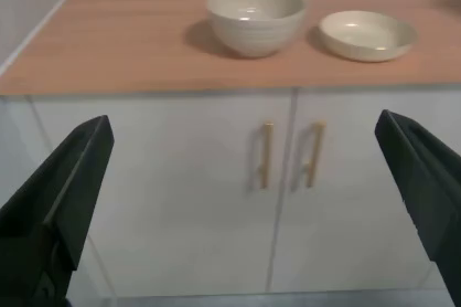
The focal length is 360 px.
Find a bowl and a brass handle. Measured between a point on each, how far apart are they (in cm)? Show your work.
Bowl: pixel (268, 30), depth ≈ 48.3 cm
Brass handle: pixel (320, 126), depth ≈ 56.5 cm
Gap in the image plane ≈ 15.5 cm
Depth gap = 56.5 − 48.3 = 8.2 cm
Total distance = √(gap in the image plane² + depth gap²) = √(15.5² + 8.2²) = 17.5 cm
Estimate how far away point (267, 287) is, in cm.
94.2
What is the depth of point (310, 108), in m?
0.556
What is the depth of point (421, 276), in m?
0.906
